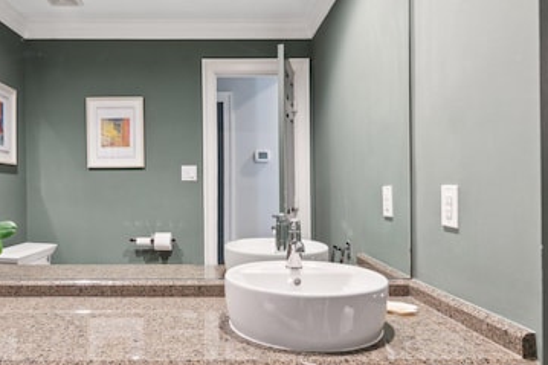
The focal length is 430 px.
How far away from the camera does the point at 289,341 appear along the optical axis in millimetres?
947

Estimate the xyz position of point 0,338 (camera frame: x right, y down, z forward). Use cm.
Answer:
(-67, 38, 96)

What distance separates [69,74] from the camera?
142 cm

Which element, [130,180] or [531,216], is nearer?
[531,216]

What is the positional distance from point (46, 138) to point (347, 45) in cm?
111

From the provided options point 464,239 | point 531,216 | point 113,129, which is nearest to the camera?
point 531,216

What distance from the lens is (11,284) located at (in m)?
1.34

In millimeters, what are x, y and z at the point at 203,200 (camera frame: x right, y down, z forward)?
(-248, 64, 1447)

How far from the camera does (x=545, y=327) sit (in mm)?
500

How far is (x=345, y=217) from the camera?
5.10ft

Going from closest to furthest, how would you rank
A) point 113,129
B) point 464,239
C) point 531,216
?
point 531,216, point 464,239, point 113,129

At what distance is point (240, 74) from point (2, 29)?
2.81ft

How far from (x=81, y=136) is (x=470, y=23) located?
1.20 meters

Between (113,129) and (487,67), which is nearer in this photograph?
(487,67)

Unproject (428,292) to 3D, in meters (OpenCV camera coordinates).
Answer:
(0.45, 0.33, 1.35)

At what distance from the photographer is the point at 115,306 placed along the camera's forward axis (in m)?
1.29

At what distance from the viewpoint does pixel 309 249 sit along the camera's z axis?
4.80ft

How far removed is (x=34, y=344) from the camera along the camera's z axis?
0.94 m

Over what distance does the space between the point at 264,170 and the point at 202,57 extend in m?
0.45

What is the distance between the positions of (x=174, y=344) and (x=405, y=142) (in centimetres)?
97

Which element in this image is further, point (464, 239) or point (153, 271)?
point (153, 271)

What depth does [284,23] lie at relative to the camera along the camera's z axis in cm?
153

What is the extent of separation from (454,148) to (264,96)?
60 centimetres
